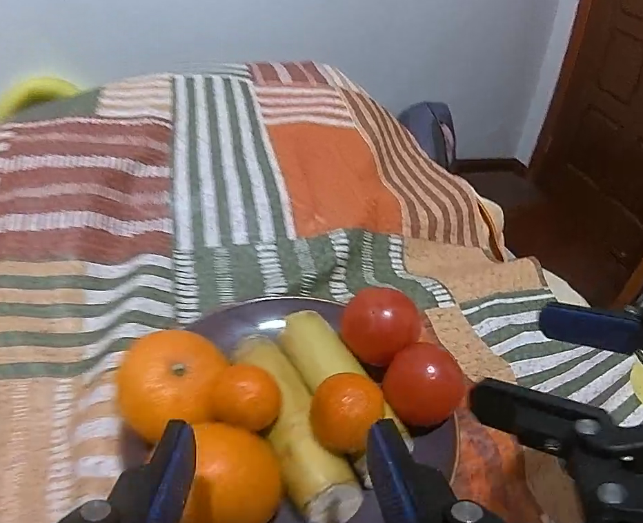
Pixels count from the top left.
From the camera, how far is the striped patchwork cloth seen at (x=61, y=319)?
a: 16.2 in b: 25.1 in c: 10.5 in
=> c
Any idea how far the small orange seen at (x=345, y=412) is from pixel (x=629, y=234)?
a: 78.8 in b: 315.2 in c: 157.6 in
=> a
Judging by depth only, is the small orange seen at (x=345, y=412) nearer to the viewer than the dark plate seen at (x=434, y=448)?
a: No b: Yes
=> b
